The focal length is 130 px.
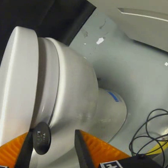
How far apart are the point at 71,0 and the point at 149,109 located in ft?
2.917

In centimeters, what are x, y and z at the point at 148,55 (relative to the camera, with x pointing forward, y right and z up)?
(44.3, 25.4, 12.0)

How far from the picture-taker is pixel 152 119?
1.227 ft

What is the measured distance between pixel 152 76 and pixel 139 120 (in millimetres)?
181

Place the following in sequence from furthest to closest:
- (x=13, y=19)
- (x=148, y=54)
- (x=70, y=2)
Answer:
(x=70, y=2) → (x=13, y=19) → (x=148, y=54)

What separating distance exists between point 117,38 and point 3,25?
67.1 centimetres

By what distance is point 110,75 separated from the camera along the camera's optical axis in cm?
54.2

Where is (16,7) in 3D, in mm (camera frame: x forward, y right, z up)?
(571, -371, 540)

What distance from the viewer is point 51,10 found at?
0.711 m

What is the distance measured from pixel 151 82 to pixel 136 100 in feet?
0.301

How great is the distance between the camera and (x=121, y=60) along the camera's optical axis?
51.7 cm

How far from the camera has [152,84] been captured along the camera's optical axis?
0.420 meters

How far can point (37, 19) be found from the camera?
0.707 meters

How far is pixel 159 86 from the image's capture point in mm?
399

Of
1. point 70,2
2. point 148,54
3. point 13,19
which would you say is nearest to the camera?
point 148,54

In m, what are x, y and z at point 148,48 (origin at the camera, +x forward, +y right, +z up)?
(0.442, 0.263, 0.153)

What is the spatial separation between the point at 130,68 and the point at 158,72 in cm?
12.2

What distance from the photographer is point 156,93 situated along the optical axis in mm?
402

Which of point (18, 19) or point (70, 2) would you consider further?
point (70, 2)

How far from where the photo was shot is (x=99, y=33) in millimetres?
615

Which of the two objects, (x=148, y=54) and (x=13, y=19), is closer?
(x=148, y=54)

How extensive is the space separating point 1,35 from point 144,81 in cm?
84.5
